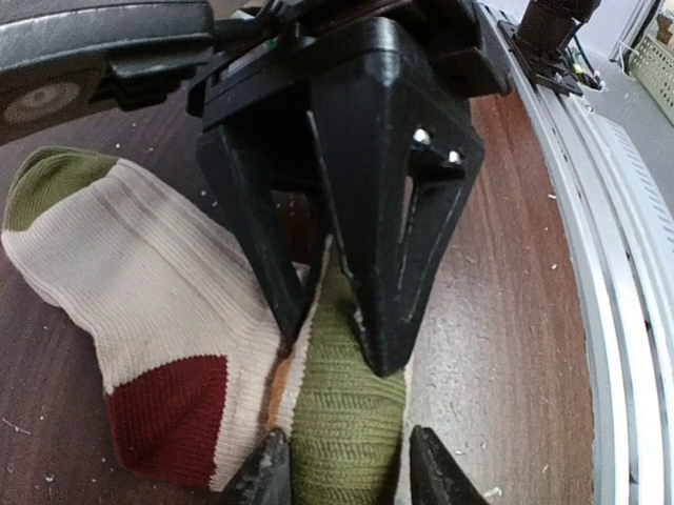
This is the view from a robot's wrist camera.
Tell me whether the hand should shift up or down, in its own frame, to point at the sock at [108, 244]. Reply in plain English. To aim directly at the sock at [108, 244], the end effector must shift, in its own frame, up.
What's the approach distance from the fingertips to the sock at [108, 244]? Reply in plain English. In the pointing direction, the distance still to close between the jaws and the sock at [108, 244] is 5.4 cm.
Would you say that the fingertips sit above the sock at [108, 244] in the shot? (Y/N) N.
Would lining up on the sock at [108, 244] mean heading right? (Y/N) N.
